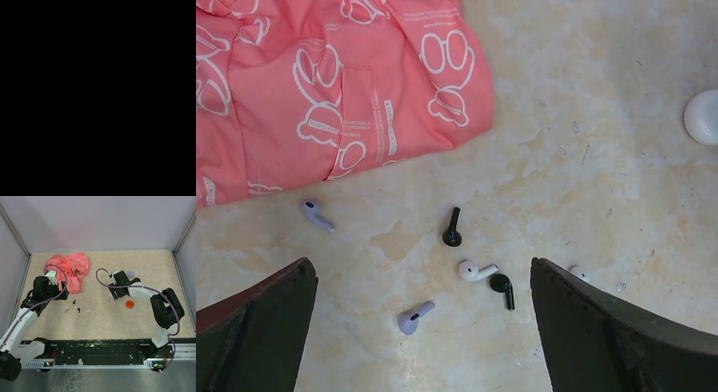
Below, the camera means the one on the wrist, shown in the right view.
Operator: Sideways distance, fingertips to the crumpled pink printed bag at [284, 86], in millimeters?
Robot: left 83 mm
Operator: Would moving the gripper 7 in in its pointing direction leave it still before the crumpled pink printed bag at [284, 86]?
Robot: no
